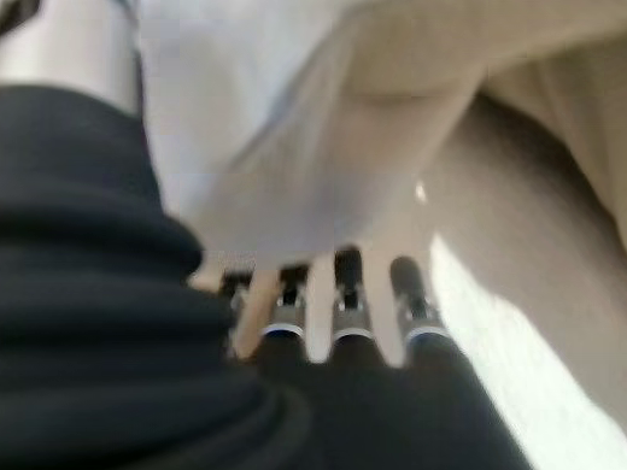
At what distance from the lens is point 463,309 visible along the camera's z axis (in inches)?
8.49

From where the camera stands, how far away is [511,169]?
221 mm

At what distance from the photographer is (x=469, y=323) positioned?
8.57 inches

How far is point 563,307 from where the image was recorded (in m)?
0.233

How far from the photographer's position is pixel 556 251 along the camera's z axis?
228 millimetres

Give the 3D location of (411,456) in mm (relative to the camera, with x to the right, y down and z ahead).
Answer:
(15, 35, 57)

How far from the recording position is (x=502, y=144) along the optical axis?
0.221 metres

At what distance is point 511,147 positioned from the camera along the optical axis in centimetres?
22.2

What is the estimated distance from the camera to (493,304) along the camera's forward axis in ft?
0.756

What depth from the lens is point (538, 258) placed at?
224 millimetres

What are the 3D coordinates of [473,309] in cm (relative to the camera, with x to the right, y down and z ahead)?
(9.5, 4.4, 21.8)

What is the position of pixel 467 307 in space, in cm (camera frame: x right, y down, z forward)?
(9.1, 4.3, 21.6)
